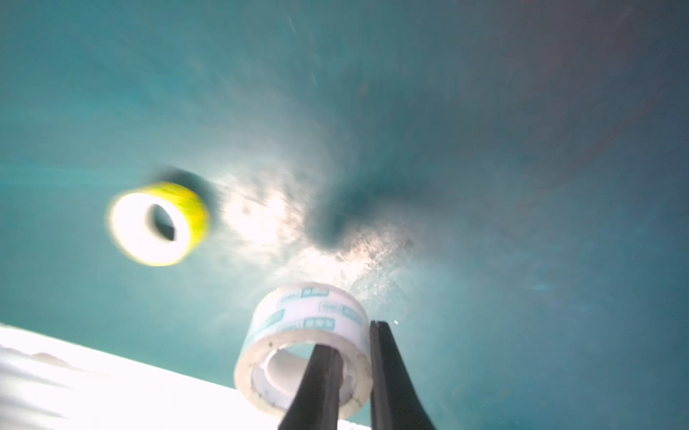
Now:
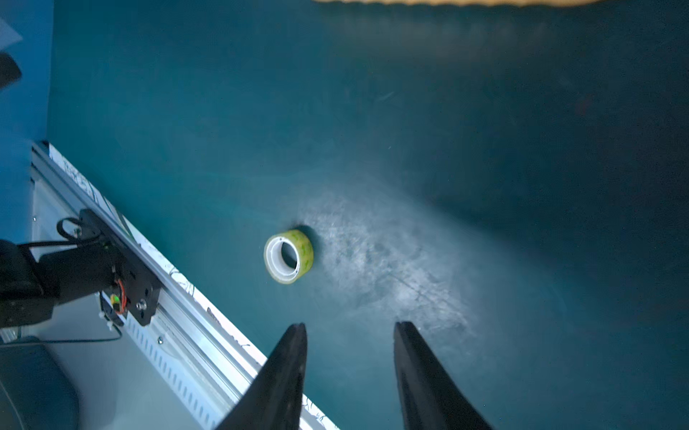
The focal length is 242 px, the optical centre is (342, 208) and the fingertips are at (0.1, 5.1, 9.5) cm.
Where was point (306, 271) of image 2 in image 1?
[201, 238]
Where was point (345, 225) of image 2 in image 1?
[247, 156]
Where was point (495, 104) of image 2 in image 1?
out of view
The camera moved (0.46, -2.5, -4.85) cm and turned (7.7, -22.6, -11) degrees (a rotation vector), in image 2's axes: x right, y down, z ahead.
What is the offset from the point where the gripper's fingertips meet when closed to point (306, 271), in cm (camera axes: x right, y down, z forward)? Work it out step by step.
In image 1: (201, 238)
Lens distortion: small, but non-square pixels can throw off triangulation
Depth by eye ≈ 20.8 cm
Right of the camera ≈ -3.1 cm
Down from the camera ≈ 5.1 cm
Offset = (right, down, depth) − fingertips = (-3.1, 5.1, 20.8) − (0.1, 5.1, 9.5) = (-3.2, 0.0, 11.3) cm
Between the fingers? no
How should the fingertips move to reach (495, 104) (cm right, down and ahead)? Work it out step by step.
In image 1: out of view, so can't triangulate
Depth by eye ≈ 14.8 cm
Right of the camera ≈ 9.4 cm
Down from the camera ≈ -6.0 cm
Offset = (right, down, depth) − fingertips = (9.4, -6.0, 14.8) − (0.1, 5.1, 9.5) = (9.3, -11.1, 5.3) cm
Between the fingers? no
